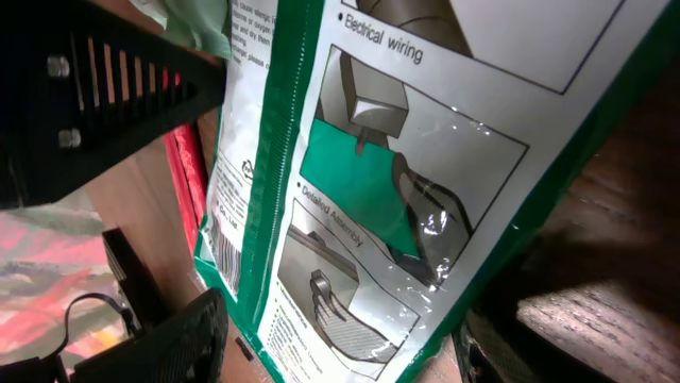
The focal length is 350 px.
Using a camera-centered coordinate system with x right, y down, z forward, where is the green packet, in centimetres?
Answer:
(1.9, -1.7, 7.7)
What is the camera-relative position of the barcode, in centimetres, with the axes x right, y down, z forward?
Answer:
(-5.1, 3.1, 16.2)
